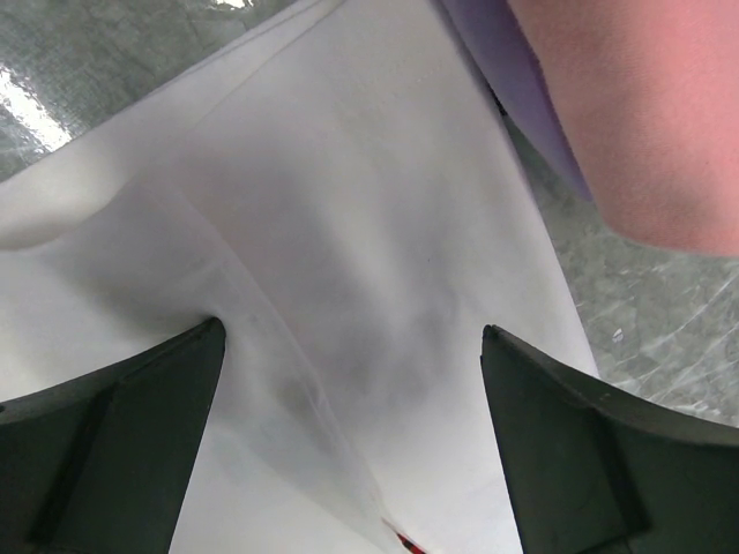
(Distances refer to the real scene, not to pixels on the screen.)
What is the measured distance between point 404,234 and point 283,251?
0.04 metres

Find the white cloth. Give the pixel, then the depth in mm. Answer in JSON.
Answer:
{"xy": [346, 173], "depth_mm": 144}

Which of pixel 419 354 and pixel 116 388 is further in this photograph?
pixel 419 354

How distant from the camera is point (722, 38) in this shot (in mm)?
79

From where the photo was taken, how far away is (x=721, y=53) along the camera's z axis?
8.1 centimetres

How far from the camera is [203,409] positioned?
133mm

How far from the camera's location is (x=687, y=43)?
7.9 cm

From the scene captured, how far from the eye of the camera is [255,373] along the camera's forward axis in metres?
0.17

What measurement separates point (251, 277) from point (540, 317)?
0.12 meters

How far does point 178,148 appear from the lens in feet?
0.42

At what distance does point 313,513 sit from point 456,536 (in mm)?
89

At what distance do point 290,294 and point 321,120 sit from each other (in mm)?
59

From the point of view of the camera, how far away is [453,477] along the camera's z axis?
22.4 cm

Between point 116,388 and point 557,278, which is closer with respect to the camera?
point 116,388

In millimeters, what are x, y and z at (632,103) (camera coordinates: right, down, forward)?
(51, -34, 87)

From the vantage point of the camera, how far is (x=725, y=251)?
10.3 cm

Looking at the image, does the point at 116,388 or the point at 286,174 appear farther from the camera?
the point at 286,174

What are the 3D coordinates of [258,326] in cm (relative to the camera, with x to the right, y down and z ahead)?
(-3.8, 1.6, 15.8)
